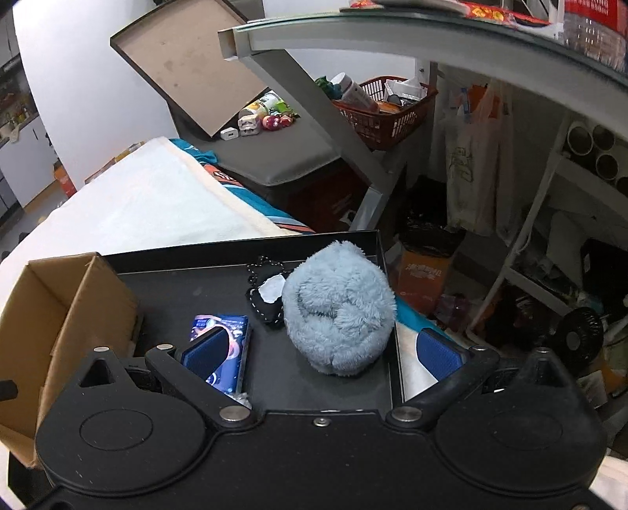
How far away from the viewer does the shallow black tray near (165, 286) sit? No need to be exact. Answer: 0.30 m
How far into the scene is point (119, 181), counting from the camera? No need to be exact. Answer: 0.51 m
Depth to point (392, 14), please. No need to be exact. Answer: 0.13 m
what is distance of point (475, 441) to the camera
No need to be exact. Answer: 0.04 m
